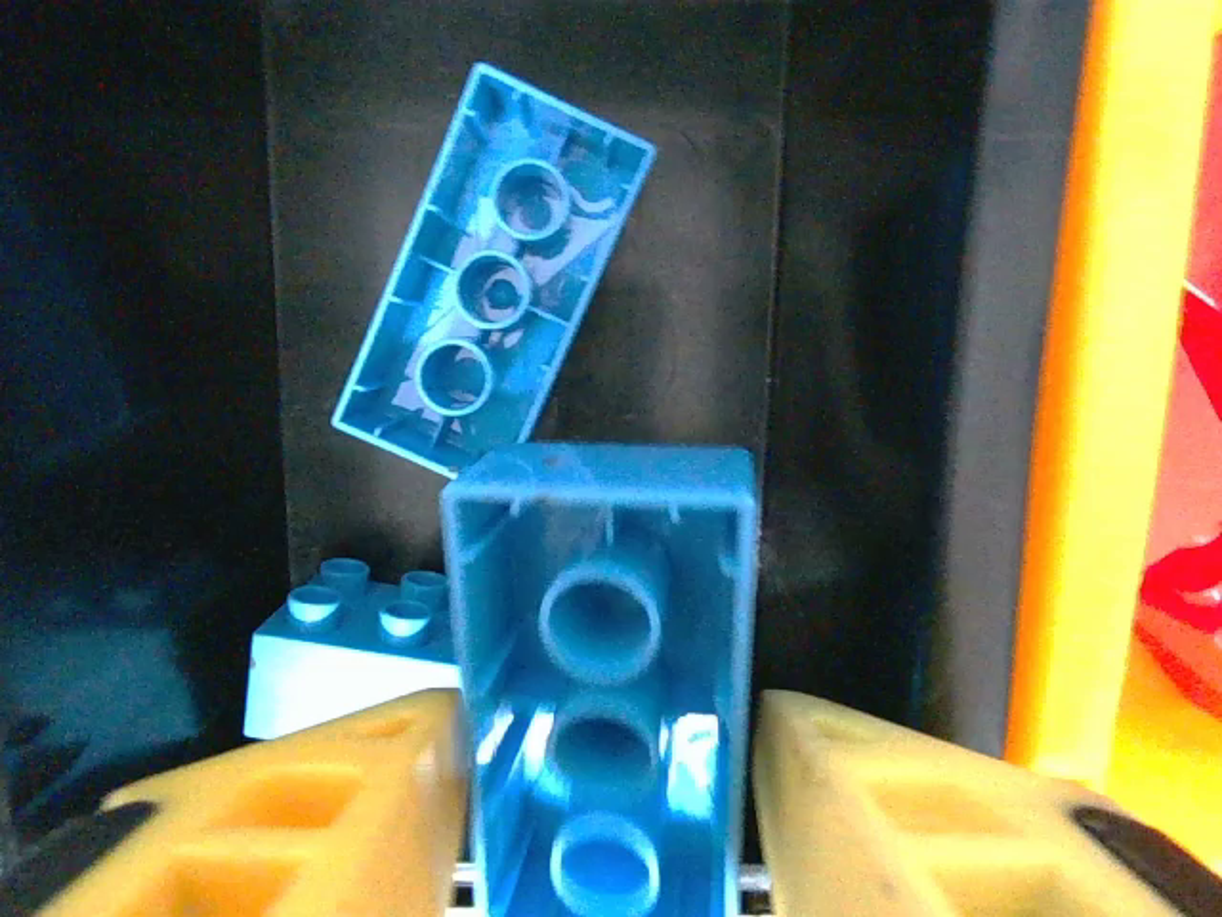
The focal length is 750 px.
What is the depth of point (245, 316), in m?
0.135
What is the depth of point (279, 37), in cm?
13.7
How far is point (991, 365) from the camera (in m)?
0.075
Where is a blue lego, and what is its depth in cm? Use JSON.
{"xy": [531, 186], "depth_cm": 12.9}
